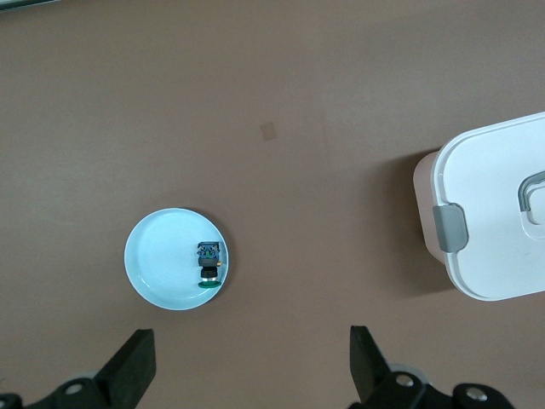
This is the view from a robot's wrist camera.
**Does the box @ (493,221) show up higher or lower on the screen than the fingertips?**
Higher.

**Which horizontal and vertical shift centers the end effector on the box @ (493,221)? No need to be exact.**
30cm to the right, 2cm up.

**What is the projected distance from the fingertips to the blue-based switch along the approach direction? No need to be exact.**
40cm.

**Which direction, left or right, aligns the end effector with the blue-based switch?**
Left.

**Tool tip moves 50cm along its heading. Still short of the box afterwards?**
Nope.

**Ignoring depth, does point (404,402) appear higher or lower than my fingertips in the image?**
Lower.

